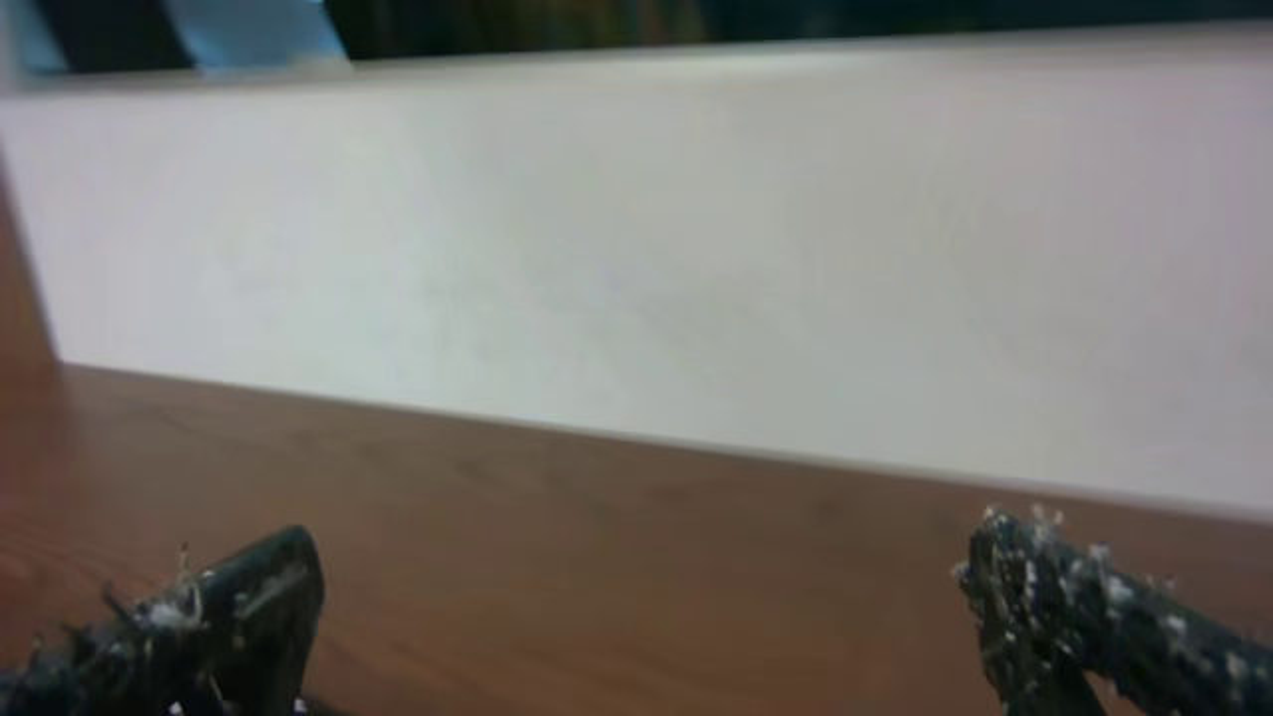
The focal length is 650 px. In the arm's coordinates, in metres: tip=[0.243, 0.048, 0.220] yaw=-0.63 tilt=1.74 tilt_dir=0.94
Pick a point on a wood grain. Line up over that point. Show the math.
Wood grain: at (577, 575)
Spot straight below the gripper: below the picture
Error right in the picture ~ -0.044 m
Error up in the picture ~ 0.319 m
Picture right, in the arm's axes = (cos(yaw), sin(yaw)) = (cos(-0.63), sin(-0.63)) = (0.808, -0.589)
Picture up, in the arm's axes = (-sin(yaw), cos(yaw)) = (0.589, 0.808)
Move = error right * picture right + error up * picture up = -0.044 * (0.808, -0.589) + 0.319 * (0.589, 0.808) = (0.152, 0.284) m
New position = tip + move = (0.243, 0.048) + (0.152, 0.284) = (0.395, 0.332) m
Length of the move = sqrt(0.152**2 + 0.284**2) = 0.322 m
Lined up before moving (within 0.02 m)? 0.322 >= 0.02, so no
